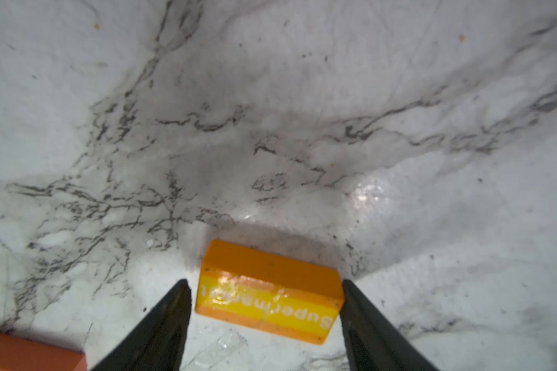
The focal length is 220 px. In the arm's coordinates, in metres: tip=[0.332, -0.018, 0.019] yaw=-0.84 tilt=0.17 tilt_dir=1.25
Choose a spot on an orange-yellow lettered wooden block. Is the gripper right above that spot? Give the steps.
Orange-yellow lettered wooden block: pixel (268, 300)
Spot straight below the gripper: (263, 293)
Gap right in the image ≈ 0.003 m
Gap up in the image ≈ 0.004 m
Image right, in the arm's axes = (cos(yaw), sin(yaw)) = (cos(-0.84), sin(-0.84)) = (0.667, -0.745)
Image up, in the arm's axes = (-sin(yaw), cos(yaw)) = (0.745, 0.667)
Move = gap right × image right + gap up × image up = 0.003 × (0.667, -0.745) + 0.004 × (0.745, 0.667) = (0.005, 0.000) m
Goal = tip + move = (0.332, -0.018) + (0.005, 0.000) = (0.337, -0.018) m
Distance to move = √(0.005² + 0.000²) = 0.005 m
Lined up (within 0.02 m)? 0.005 < 0.02, so yes
